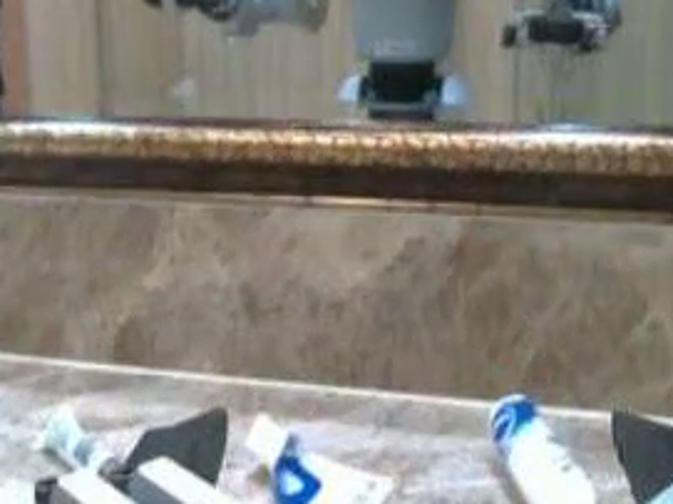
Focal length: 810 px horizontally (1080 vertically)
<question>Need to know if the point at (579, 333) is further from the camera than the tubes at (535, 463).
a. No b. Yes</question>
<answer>b</answer>
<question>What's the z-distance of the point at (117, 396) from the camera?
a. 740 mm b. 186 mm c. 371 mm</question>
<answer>a</answer>
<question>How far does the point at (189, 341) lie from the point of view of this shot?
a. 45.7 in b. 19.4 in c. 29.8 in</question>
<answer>c</answer>
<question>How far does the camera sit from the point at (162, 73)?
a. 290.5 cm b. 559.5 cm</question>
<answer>a</answer>
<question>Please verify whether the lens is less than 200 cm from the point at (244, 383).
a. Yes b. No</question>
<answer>a</answer>
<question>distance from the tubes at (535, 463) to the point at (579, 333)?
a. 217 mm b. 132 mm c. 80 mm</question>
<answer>b</answer>
